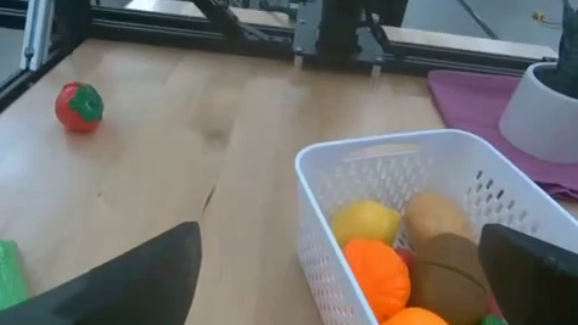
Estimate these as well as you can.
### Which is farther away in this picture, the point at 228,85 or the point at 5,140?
point at 228,85

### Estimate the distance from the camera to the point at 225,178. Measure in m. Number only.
0.356

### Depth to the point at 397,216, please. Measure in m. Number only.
0.287

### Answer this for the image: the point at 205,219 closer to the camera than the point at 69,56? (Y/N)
Y

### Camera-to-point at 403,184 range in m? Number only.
0.301

